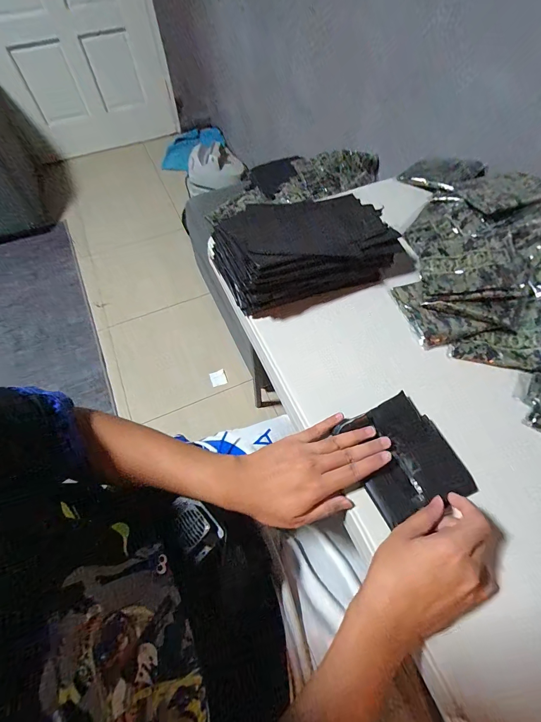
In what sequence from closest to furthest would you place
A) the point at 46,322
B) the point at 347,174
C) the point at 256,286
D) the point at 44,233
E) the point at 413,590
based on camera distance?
the point at 413,590 → the point at 256,286 → the point at 347,174 → the point at 46,322 → the point at 44,233

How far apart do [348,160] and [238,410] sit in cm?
94.0

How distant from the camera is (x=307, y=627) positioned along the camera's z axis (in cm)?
42.9

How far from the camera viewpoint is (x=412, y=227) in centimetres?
61.6

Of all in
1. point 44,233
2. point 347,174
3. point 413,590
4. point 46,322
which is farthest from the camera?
point 44,233

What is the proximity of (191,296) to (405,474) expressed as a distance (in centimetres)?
135.3

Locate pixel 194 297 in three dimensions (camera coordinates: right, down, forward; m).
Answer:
(-0.358, -0.298, 1.545)

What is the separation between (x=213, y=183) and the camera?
1535mm

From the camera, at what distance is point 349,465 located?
38.1cm

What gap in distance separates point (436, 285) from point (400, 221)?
0.676 ft

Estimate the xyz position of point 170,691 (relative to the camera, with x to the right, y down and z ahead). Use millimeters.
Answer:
(-93, 307, 304)

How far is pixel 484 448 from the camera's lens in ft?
1.477

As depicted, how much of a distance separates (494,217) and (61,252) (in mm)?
1909

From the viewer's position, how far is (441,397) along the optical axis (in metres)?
0.484

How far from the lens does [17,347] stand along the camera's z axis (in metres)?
1.406

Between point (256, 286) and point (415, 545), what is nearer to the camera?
point (415, 545)

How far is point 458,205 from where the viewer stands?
23.61 inches

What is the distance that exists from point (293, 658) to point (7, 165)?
8.127 ft

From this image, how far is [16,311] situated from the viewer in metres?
1.517

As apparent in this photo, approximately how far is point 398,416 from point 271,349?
22.1 centimetres

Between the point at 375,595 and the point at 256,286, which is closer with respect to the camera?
the point at 375,595

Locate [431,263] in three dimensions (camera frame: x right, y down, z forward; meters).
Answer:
(0.265, -0.160, 0.538)
